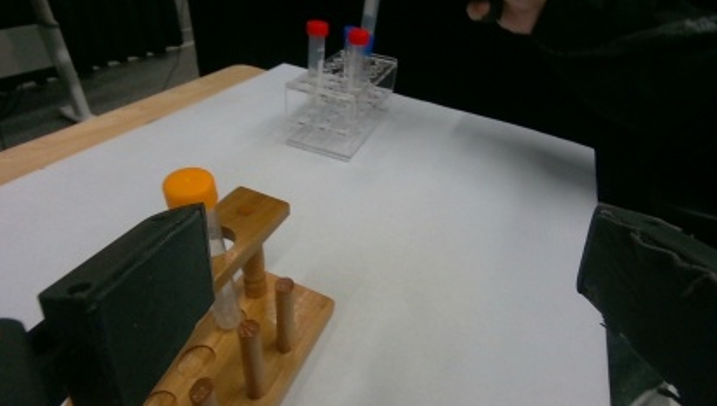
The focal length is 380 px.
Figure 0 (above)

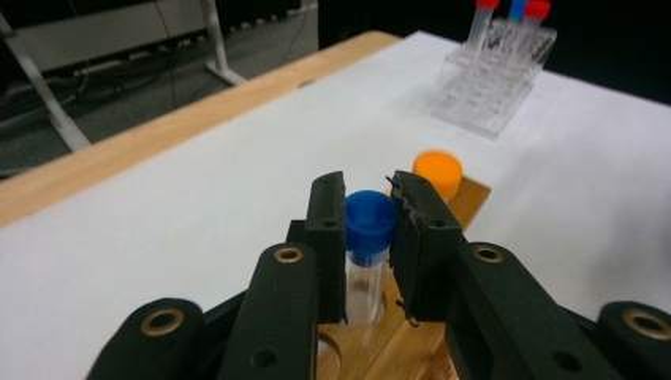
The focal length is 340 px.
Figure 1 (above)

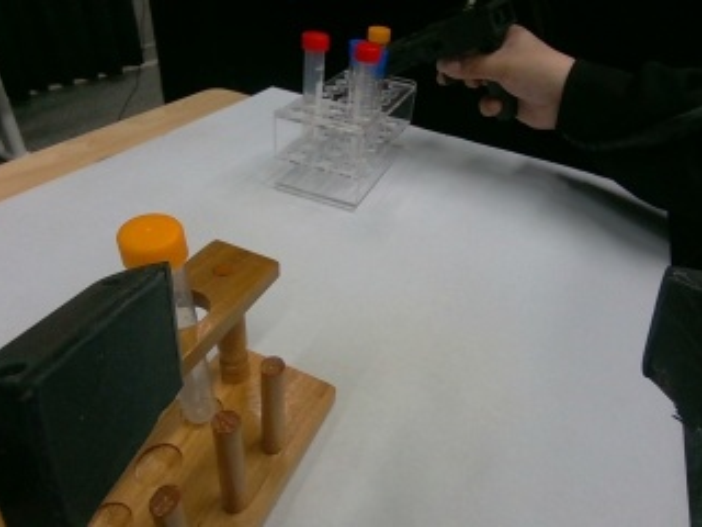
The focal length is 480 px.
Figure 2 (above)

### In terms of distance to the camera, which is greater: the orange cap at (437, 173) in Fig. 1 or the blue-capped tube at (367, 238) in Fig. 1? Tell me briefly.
The orange cap is further away.

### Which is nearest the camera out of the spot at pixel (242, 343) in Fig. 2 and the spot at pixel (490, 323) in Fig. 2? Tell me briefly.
The spot at pixel (242, 343) in Fig. 2 is in front.

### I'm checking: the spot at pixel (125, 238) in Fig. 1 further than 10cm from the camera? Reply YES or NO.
YES.

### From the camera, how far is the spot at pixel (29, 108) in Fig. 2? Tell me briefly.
The depth is 202.4cm.

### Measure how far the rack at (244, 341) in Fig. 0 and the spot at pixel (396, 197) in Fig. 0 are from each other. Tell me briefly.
23.9cm

